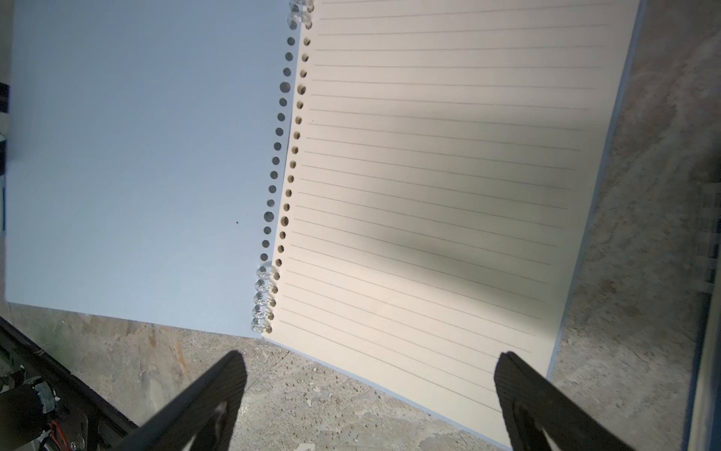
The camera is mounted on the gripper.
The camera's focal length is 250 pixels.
Distance from the claw tips to the cream lined notebook seen at x=456, y=99 is estimated at 13.6cm.
